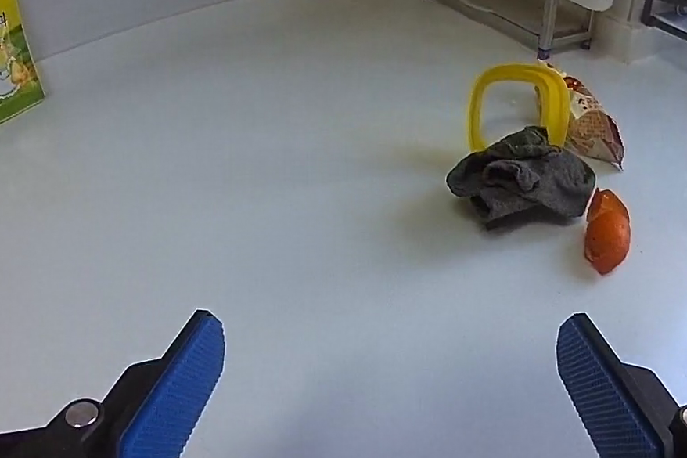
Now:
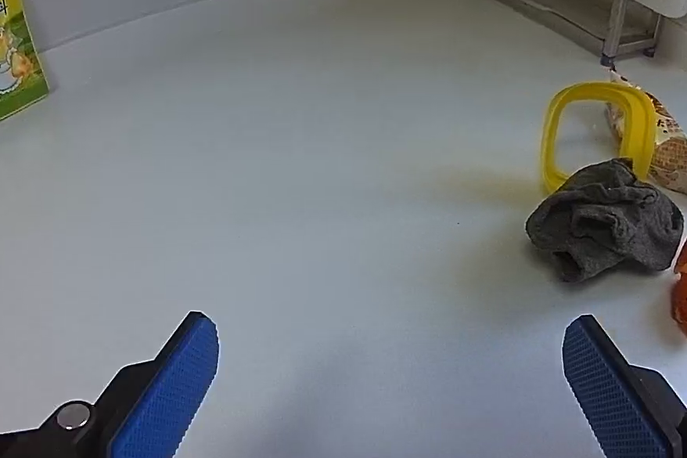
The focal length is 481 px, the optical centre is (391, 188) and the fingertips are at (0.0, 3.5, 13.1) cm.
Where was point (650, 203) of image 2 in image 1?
[554, 157]
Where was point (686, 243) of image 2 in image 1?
[595, 194]
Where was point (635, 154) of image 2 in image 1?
[551, 124]
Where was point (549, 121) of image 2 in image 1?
[473, 99]
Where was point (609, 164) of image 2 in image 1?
[523, 131]
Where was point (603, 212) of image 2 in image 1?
[509, 164]
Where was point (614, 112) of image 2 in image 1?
[538, 93]
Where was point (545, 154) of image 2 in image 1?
[470, 127]
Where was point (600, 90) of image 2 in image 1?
[519, 71]
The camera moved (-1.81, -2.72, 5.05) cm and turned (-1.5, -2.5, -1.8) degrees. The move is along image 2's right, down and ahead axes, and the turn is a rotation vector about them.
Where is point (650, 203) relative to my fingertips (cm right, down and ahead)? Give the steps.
In image 1: (554, 157)
Lens distortion: too large to triangulate
Depth ≈ 21.5 cm
Right of the camera ≈ 12.9 cm
Down from the camera ≈ 0.7 cm
From the fingertips = (right, down, depth) - fingertips = (12.9, 0.7, 21.5) - (0.0, 3.5, 13.1) = (12.9, -2.8, 8.4) cm
Between the fingers? no
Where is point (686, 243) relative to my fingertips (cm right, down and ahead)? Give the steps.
In image 1: (595, 194)
Lens distortion: too large to triangulate
Depth ≈ 21.1 cm
Right of the camera ≈ 15.0 cm
Down from the camera ≈ 2.8 cm
From the fingertips = (right, down, depth) - fingertips = (15.0, 2.8, 21.1) - (0.0, 3.5, 13.1) = (15.0, -0.7, 8.0) cm
Between the fingers? no
